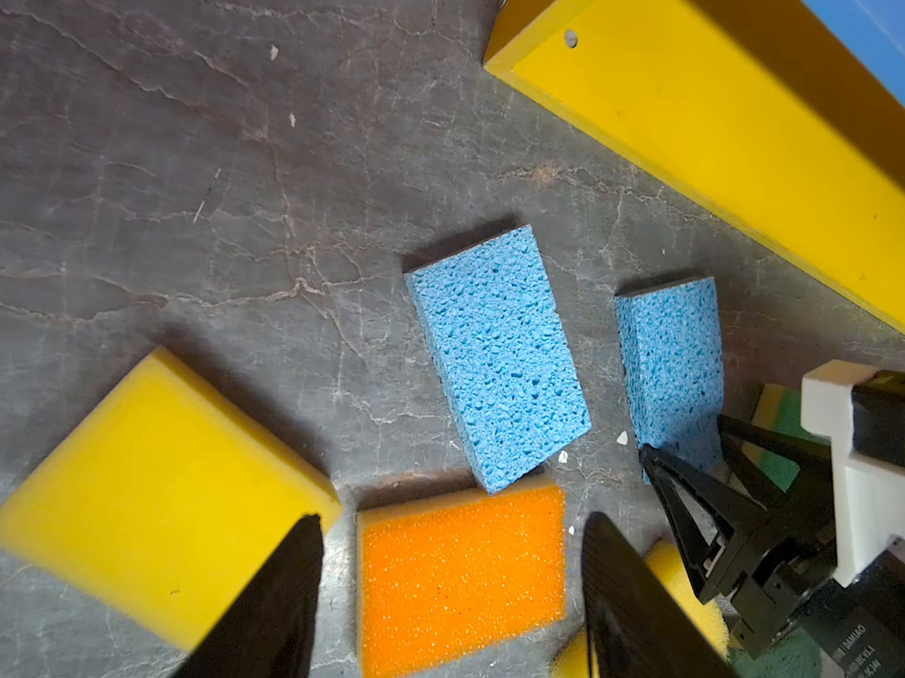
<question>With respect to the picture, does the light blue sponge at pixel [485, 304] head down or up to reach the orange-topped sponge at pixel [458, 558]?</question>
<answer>down</answer>
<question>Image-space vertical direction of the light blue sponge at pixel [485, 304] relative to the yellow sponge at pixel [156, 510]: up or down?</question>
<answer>up</answer>
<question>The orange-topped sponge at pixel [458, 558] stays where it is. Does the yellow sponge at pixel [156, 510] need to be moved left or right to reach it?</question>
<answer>right</answer>
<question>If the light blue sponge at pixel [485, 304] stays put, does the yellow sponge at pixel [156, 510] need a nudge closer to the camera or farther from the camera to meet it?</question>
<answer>farther</answer>
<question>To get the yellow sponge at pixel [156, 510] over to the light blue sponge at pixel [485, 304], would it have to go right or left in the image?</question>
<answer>right</answer>
